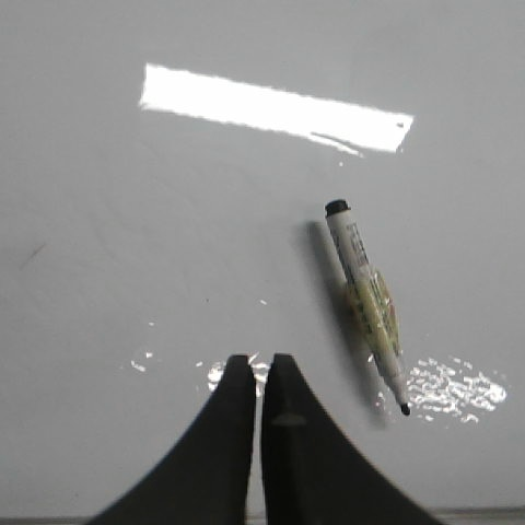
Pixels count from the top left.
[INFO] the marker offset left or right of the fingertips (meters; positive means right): 0.06
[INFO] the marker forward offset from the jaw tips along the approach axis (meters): 0.17
